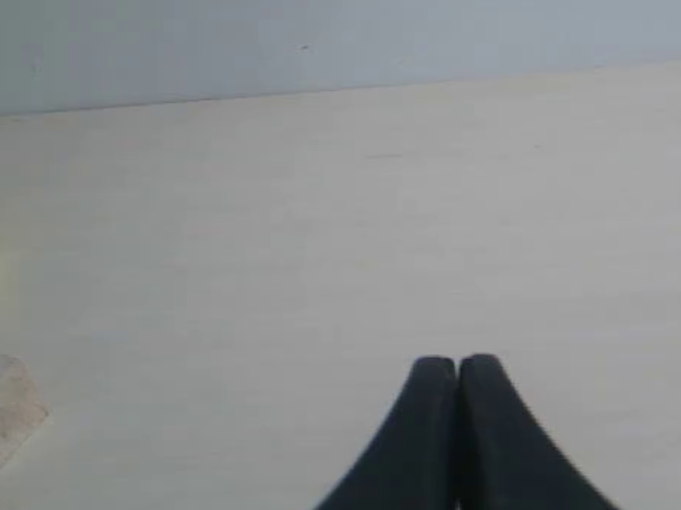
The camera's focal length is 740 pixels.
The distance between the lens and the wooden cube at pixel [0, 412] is 34 centimeters.
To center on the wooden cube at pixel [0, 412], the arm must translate left.
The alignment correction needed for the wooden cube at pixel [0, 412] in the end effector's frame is 20 centimeters to the left and 13 centimeters down.
